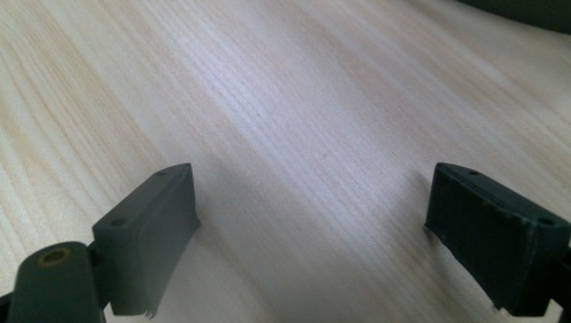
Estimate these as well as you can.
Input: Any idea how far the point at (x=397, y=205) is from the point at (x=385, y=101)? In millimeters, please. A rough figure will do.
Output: 39
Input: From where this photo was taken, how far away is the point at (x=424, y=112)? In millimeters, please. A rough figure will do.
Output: 110
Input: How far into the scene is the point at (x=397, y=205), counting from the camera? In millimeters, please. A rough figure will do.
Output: 103
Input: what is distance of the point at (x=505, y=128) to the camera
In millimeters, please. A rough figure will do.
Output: 108
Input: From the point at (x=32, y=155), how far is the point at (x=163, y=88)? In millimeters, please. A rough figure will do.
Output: 54
